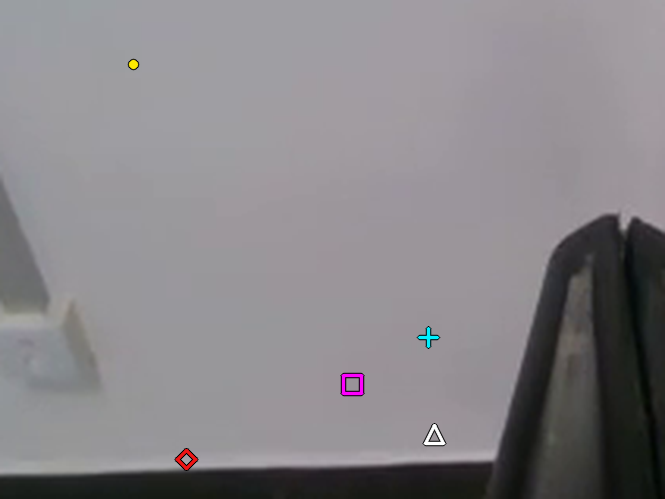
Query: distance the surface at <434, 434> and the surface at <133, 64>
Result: 46.2 cm
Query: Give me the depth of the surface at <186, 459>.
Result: 106.9 cm
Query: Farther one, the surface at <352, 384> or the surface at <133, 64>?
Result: the surface at <352, 384>
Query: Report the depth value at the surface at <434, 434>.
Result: 101.9 cm
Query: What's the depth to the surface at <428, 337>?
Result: 93.4 cm
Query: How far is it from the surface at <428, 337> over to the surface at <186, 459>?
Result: 29.7 cm
